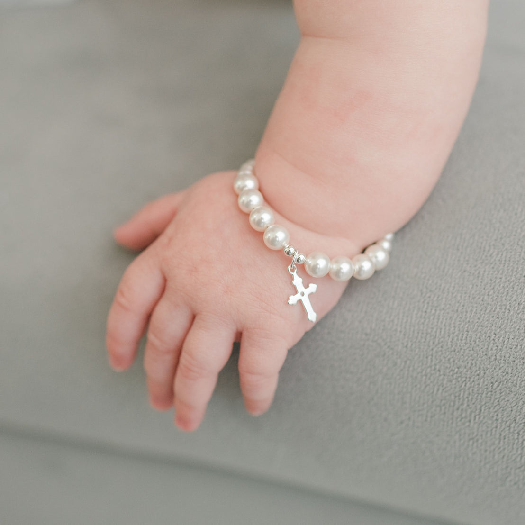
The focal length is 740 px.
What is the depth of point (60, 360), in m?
0.206
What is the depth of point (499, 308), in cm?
18.1
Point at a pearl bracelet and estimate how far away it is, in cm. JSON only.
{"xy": [315, 258], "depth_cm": 17.8}
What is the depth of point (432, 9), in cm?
17.7
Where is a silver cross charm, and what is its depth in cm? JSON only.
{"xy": [302, 294], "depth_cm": 18.0}
